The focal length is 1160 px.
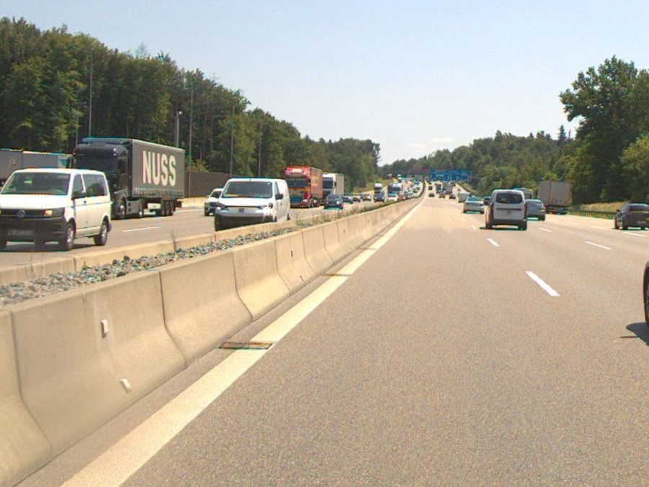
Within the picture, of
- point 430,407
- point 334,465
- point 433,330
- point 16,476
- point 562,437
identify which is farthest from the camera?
point 433,330

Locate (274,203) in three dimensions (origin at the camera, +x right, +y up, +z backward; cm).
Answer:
(-164, 129, -3915)

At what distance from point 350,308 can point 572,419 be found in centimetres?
788

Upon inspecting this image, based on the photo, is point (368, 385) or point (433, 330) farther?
point (433, 330)

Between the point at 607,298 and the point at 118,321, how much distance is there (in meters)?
10.6

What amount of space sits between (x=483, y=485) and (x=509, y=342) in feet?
20.0

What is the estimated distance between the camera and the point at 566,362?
35.2 feet

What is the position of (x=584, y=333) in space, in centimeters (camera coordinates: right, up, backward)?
(296, -99, -1303)

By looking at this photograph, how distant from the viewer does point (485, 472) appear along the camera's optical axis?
6.53 meters

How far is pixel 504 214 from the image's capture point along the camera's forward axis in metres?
51.9

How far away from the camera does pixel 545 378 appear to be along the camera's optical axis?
988cm

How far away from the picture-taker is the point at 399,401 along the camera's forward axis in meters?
8.76

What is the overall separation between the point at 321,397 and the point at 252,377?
1205mm

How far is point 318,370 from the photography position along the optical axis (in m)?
10.2

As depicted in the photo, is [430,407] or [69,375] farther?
[430,407]

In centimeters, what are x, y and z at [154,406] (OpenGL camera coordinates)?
(-120, -111, -857)

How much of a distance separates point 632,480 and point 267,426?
105 inches

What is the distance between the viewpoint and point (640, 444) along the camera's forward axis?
7.24 meters

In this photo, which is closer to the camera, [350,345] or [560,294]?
[350,345]

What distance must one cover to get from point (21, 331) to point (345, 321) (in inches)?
295

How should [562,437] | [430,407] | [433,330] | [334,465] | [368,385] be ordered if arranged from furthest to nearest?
[433,330], [368,385], [430,407], [562,437], [334,465]

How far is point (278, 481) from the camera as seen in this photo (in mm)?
6328

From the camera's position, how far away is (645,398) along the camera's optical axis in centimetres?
884
